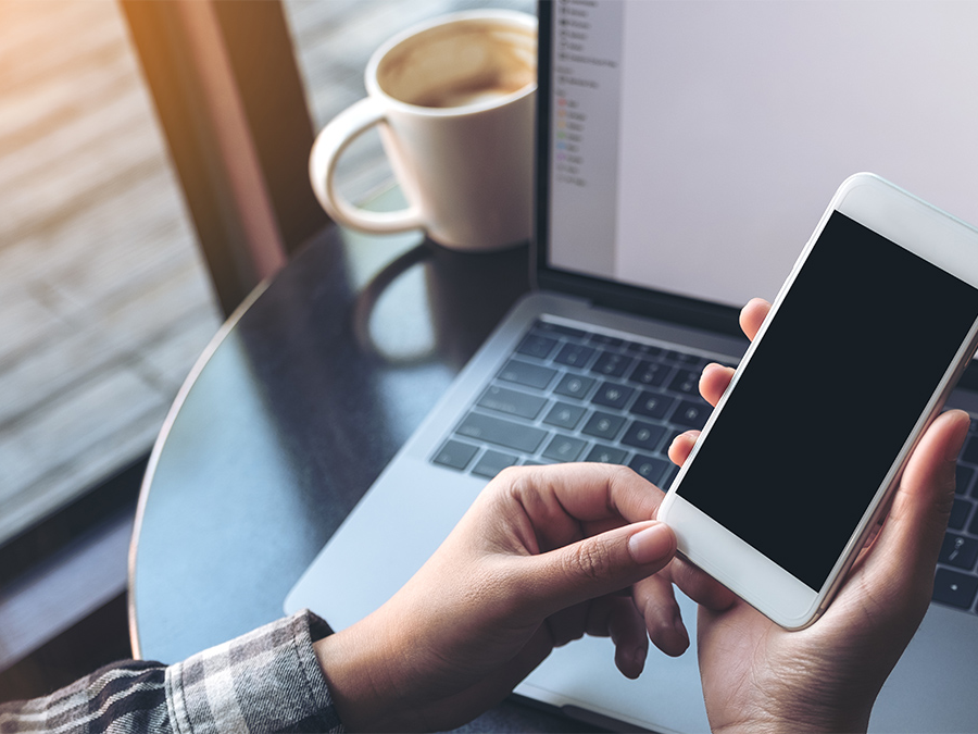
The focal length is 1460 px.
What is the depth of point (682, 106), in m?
0.597
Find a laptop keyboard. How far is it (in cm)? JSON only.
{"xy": [656, 398], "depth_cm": 60.8}
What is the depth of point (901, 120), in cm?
56.2
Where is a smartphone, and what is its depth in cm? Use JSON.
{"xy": [834, 397], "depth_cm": 47.3}
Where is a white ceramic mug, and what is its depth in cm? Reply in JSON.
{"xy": [446, 131], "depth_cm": 64.8}
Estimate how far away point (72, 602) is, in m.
0.891
